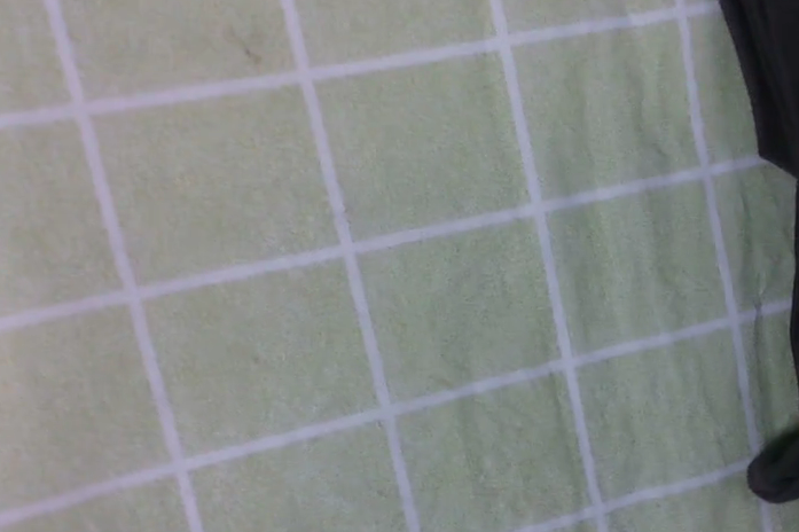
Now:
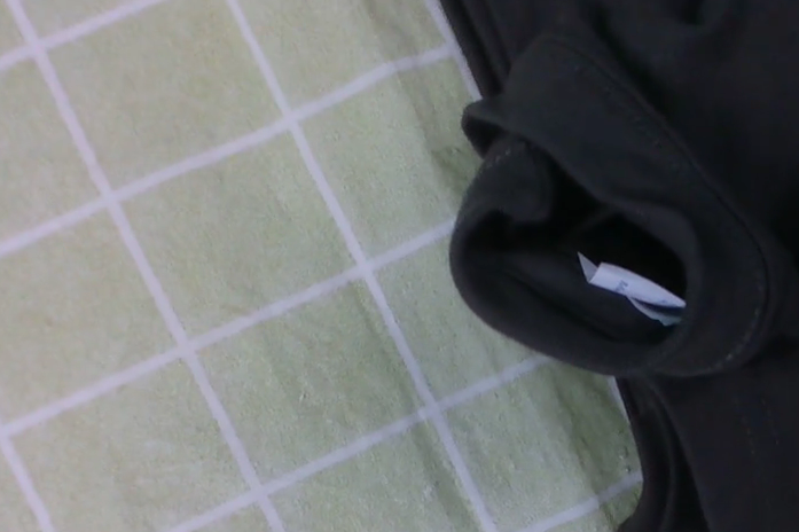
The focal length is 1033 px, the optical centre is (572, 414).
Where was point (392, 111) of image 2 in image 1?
[631, 221]
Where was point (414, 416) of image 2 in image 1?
[580, 514]
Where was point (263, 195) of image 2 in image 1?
[491, 274]
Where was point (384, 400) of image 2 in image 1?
[557, 493]
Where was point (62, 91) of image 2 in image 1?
[323, 126]
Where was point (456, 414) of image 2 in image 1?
[618, 517]
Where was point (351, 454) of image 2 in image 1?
out of view
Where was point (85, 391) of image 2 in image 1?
[277, 437]
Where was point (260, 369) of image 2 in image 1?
[451, 445]
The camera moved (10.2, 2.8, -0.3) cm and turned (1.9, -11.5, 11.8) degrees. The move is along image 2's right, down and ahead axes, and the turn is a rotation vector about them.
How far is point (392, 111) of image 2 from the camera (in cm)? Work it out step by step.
Same point in image 1: (631, 221)
Lens distortion: small
Without the rotation = (631, 221) rotated by (-1.9, 11.5, -11.8) degrees = (803, 221)
Parallax in x = 803 - 392 = 411 px
Pixels from centre = 803 - 572 = 231 px
Depth = (focal length × move right - pixels from centre × move ahead) / parallax = (1033 × 10.2 - 231 × (-0.3)) / 411 = (10536.6 - (-69.3)) / 411 = 10605.9 / 411 = 25.8 cm
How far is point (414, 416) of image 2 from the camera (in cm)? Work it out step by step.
Same point in image 1: (580, 514)
Lens distortion: small
Without the rotation = (580, 514) rotated by (-1.9, 11.5, -11.8) degrees = (814, 526)
Parallax in x = 814 - 414 = 400 px
Pixels from centre = 814 - 572 = 242 px
Depth = (focal length × move right - pixels from centre × move ahead) / parallax = (1033 × 10.2 - 242 × (-0.3)) / 400 = (10536.6 - (-72.6)) / 400 = 10609.2 / 400 = 26.5 cm
